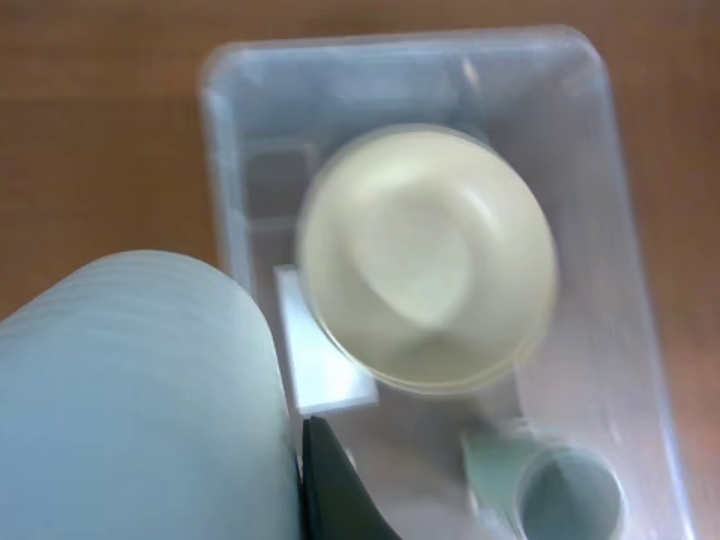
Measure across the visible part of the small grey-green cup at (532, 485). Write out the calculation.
Real span ≈ 10.9 cm
Opposite edges: (470, 485), (618, 485)
Apparent span = 618 − 470 = 148 px
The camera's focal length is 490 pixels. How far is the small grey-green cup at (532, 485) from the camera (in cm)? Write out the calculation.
Depth = focal length × real span ÷ apparent span = 490 × 10.9 ÷ 148 = 36.1 cm
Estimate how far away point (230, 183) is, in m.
0.359
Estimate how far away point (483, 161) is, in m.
0.384
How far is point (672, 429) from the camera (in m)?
0.458
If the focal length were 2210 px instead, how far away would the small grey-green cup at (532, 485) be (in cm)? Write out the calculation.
Depth = focal length × real span ÷ apparent span = 2210 × 10.9 ÷ 148 = 162.8 cm
